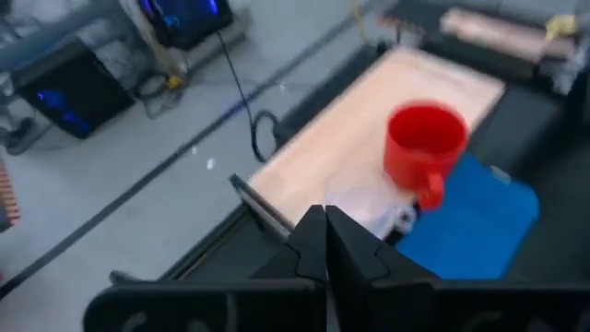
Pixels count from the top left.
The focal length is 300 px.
**In m, what is the displacement from the camera's optical center to the handle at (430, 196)? Use the axes x right, y down, z forward.**
(0.143, 0.030, 0.319)

**Report x, y, z in m for the red mug, relative to the camera, with axes x right, y down, z forward.**
(0.163, -0.052, 0.372)

